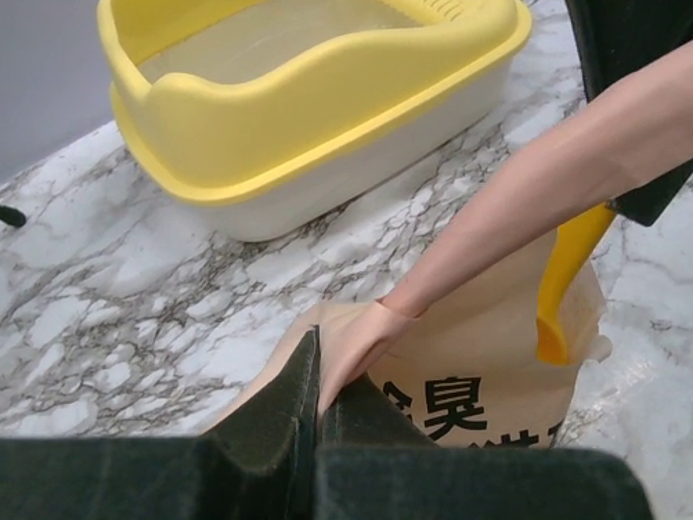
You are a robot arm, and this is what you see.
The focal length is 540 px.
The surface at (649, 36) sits 15 cm from the camera.
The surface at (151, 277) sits 49 cm from the camera.
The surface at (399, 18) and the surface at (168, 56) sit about 24 cm from each other.
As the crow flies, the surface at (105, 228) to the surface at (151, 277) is 10 cm.
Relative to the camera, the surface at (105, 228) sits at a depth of 54 cm.
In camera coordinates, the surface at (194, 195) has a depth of 41 cm.
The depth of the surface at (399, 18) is 55 cm.
